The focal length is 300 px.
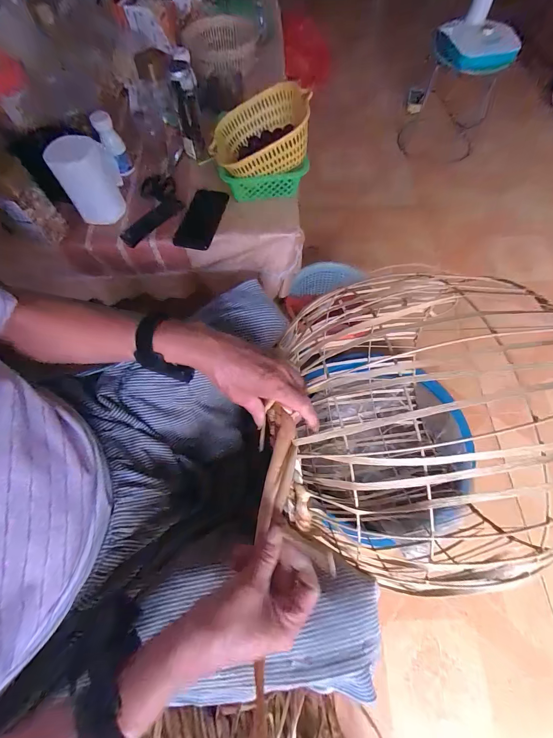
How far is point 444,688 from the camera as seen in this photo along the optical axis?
0.647 metres

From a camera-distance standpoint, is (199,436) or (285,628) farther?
(199,436)

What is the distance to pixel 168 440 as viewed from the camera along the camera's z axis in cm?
45.6

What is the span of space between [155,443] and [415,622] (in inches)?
29.92

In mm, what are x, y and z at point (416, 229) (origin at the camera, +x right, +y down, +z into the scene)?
(502, -499, 1069)

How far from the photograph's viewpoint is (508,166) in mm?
1252

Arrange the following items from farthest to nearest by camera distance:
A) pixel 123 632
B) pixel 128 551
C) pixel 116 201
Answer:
pixel 116 201, pixel 128 551, pixel 123 632

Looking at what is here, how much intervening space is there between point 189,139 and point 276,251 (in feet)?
1.158

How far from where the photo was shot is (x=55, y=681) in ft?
0.958

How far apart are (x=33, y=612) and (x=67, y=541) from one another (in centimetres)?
5.1

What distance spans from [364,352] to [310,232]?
632 millimetres

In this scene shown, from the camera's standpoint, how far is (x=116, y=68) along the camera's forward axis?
828 mm

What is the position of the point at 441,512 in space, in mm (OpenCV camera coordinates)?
(371, 322, 673)

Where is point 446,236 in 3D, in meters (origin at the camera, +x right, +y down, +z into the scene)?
(0.587, -0.457, 1.032)

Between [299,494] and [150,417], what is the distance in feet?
0.794

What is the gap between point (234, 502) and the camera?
585 millimetres

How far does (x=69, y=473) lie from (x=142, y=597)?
16.7cm

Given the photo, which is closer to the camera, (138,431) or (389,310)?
(138,431)

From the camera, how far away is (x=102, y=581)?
33.9cm

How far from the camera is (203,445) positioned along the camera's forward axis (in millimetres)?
517

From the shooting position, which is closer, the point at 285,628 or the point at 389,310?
the point at 285,628

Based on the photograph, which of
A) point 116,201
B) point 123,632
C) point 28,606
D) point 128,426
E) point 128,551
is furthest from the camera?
point 116,201

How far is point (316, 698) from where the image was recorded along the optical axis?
62.6cm
